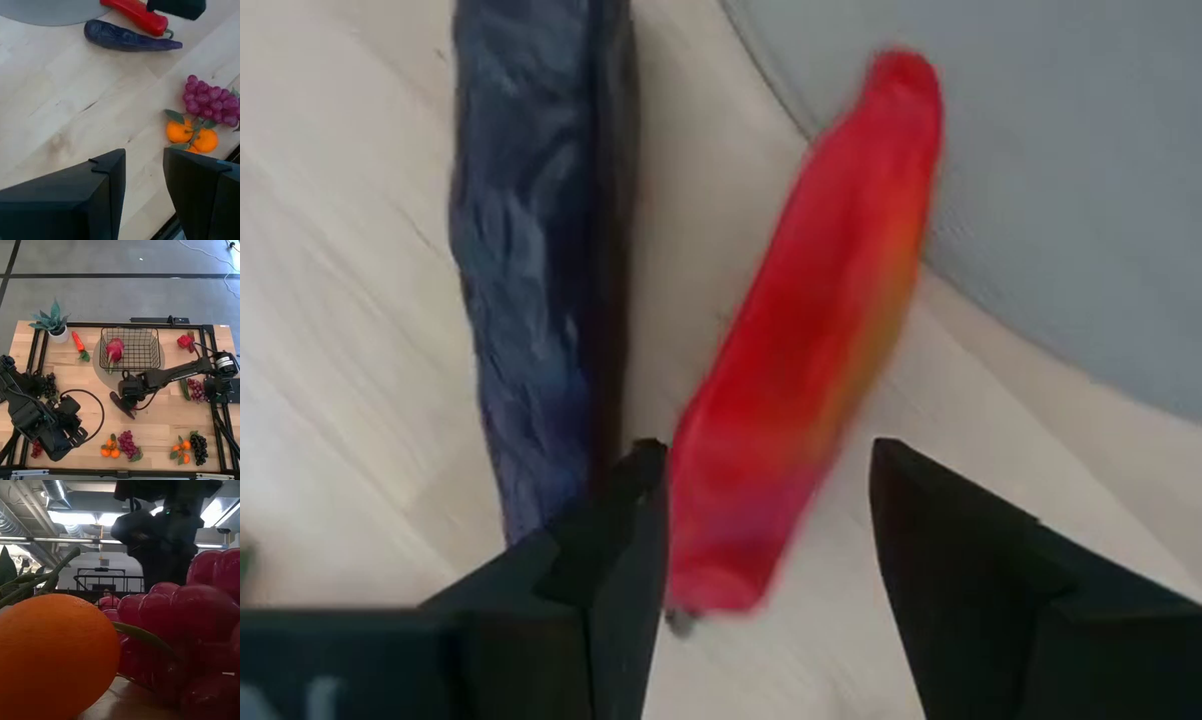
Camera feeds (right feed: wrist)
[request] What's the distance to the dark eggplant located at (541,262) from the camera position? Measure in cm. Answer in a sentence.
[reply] From the lens, the dark eggplant located at (541,262) is about 12.9 centimetres away.
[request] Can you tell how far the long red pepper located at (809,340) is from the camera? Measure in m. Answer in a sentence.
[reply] From where the picture was taken, the long red pepper located at (809,340) is about 0.123 metres away.
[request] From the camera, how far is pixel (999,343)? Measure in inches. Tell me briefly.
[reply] The depth of pixel (999,343) is 5.8 inches.
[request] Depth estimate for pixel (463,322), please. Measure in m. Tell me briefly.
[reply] The camera is separated from pixel (463,322) by 0.169 metres.
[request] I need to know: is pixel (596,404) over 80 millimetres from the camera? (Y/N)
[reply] Y
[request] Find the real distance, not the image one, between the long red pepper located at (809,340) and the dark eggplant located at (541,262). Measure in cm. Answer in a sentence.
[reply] Going straight from the long red pepper located at (809,340) to the dark eggplant located at (541,262) covers 5.5 centimetres.
